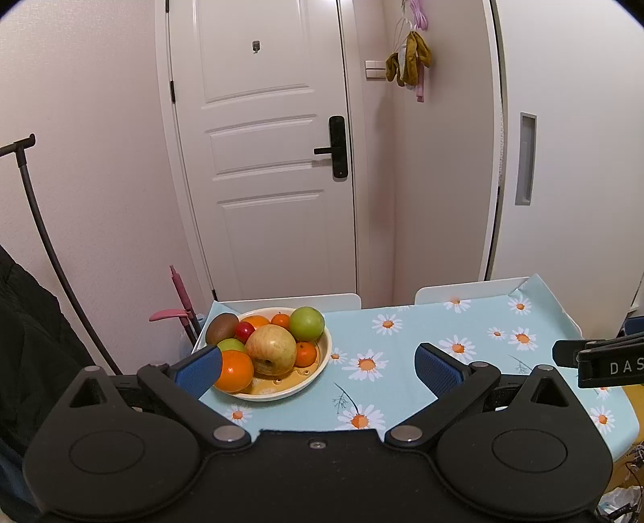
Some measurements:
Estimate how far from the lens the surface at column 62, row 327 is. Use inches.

17.0 inches.

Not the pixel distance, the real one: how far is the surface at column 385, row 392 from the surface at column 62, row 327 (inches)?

24.0 inches.

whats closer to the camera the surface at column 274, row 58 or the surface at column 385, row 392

The surface at column 385, row 392.

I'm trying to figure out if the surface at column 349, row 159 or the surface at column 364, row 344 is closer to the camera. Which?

The surface at column 364, row 344.

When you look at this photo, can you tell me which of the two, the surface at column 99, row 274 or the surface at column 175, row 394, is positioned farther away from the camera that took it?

The surface at column 99, row 274.

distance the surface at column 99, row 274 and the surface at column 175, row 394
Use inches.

35.6 inches.

